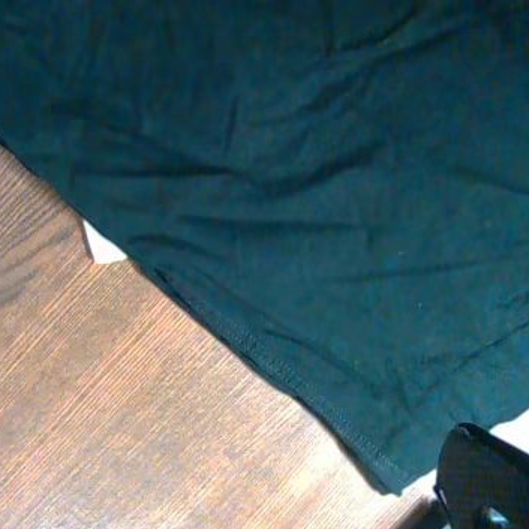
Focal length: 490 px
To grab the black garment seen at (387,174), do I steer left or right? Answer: right
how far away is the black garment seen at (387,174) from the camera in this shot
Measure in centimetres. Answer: 30.6
